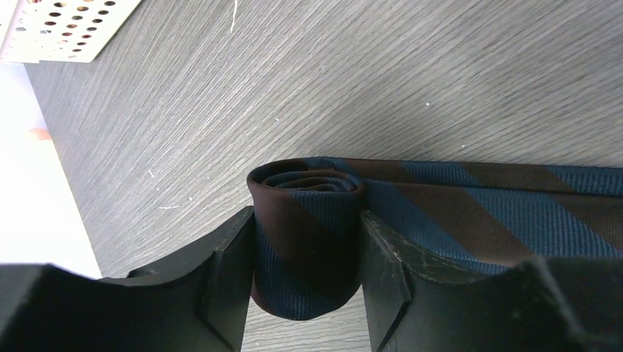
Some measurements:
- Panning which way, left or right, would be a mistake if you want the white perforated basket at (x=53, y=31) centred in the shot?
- right
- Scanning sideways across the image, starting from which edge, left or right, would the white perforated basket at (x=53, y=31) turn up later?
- right
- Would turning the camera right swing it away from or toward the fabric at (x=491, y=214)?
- toward
